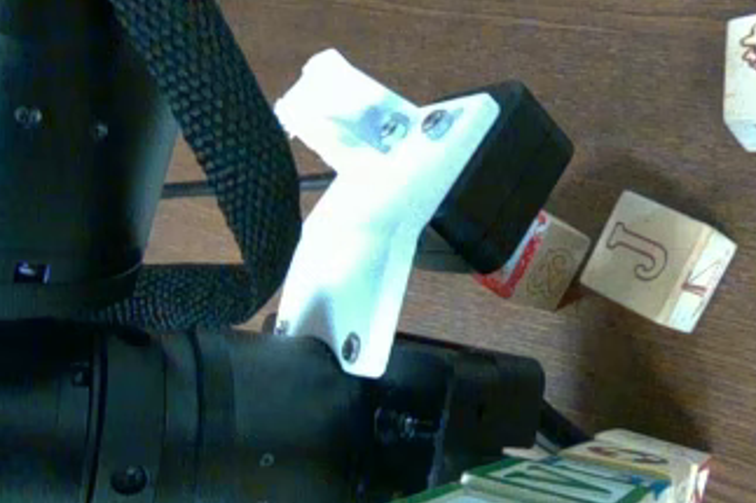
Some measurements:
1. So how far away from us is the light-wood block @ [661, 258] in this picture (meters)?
The light-wood block @ [661, 258] sits about 0.215 meters away.
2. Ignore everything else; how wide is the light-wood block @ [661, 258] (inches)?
Just about 1.5 inches.
